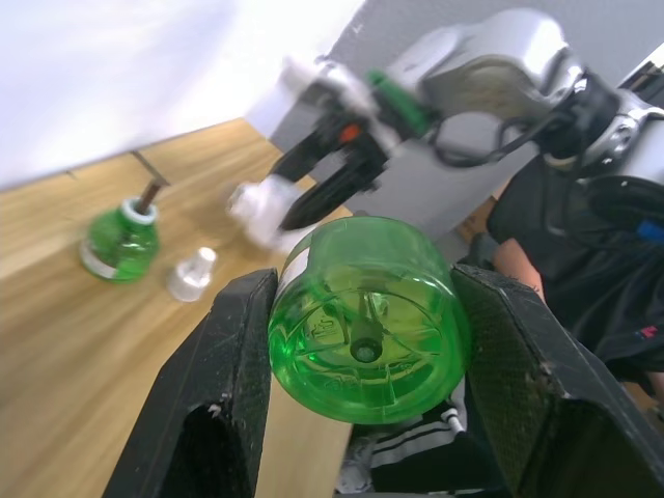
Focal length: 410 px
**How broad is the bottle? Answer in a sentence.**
I'd say 1.6 in.

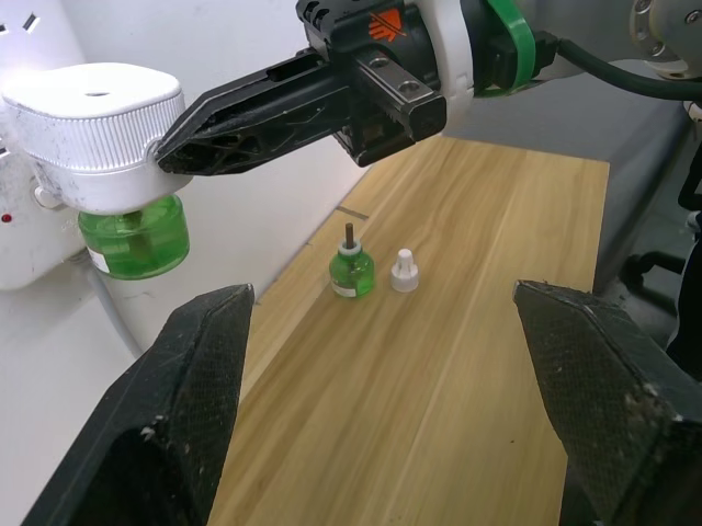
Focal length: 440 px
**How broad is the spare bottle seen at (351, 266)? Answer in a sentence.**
I'd say 1.5 in.

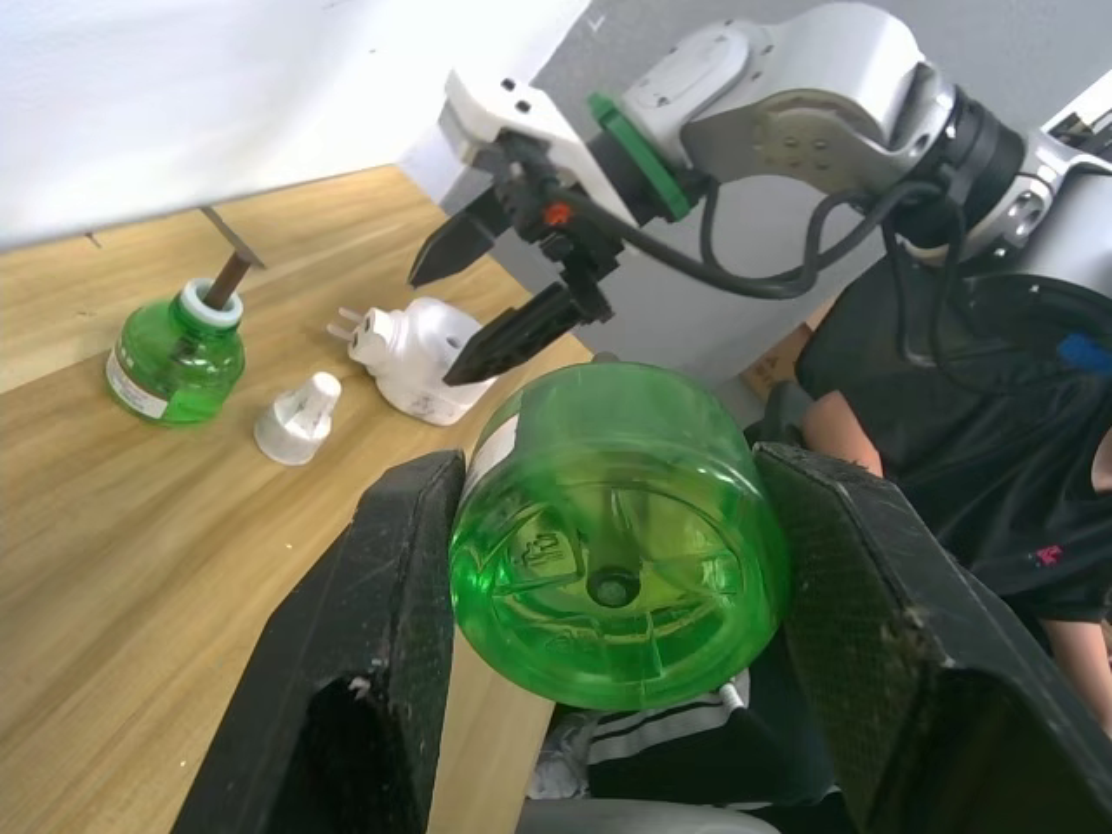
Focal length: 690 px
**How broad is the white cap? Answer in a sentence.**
I'd say 1.0 in.

